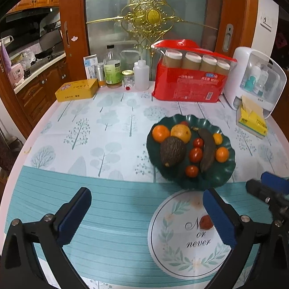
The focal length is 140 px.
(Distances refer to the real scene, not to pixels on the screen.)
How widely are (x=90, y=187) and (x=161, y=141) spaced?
7.85 inches

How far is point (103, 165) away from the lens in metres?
0.32

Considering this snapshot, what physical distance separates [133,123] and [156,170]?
0.556 feet

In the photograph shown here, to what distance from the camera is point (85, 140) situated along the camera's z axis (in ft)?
1.20

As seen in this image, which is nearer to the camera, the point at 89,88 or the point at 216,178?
the point at 216,178

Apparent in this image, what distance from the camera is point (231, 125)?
427mm

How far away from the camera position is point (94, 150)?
34.4 cm

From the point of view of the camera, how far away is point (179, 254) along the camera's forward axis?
0.19 metres

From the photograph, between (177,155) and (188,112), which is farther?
(188,112)

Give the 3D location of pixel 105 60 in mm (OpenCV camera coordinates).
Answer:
(-161, -346, 471)

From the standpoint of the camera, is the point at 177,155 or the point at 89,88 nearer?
the point at 177,155

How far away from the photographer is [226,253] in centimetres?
17.8

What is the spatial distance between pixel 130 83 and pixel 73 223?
0.57 m

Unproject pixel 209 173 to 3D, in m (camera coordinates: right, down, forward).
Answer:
(0.158, 0.069, 0.299)

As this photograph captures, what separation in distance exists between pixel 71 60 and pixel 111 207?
699 mm

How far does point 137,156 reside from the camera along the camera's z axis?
33.6 cm

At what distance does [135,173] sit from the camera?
30.5 centimetres
